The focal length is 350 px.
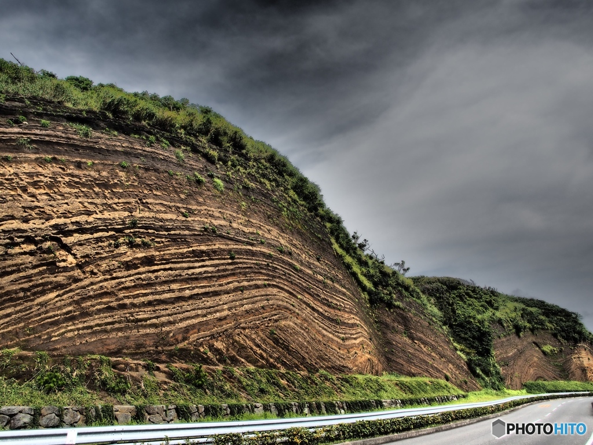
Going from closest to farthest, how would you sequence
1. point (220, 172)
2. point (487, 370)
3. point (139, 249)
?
point (139, 249) < point (220, 172) < point (487, 370)

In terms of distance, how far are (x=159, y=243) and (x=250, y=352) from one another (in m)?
5.17

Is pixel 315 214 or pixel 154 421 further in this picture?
pixel 315 214

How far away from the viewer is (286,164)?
24.2 metres

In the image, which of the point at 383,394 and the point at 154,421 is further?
the point at 383,394

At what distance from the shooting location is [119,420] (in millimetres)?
8266

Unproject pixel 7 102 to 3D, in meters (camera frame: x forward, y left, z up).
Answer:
(11.16, 9.19, 3.81)

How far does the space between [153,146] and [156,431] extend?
10.6 m

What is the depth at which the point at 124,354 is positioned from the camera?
988 cm

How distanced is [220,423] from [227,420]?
4.39ft

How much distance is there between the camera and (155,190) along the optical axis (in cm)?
1323

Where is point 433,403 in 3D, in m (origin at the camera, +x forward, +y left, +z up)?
(21.36, -8.35, -11.03)

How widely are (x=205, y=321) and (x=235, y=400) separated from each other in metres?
2.70

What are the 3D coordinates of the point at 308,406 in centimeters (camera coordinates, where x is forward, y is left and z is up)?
(1329, -47, -697)

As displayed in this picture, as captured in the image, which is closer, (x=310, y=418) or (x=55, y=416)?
(x=55, y=416)

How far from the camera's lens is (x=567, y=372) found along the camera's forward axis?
43.8m

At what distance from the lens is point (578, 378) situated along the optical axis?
44500 millimetres

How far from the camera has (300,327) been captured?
15.9 metres

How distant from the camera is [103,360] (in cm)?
928

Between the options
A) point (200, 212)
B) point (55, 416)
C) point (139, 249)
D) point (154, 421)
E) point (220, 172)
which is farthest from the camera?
point (220, 172)

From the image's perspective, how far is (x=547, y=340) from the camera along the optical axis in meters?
45.4

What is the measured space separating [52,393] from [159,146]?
9.75m

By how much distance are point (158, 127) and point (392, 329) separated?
20206 mm
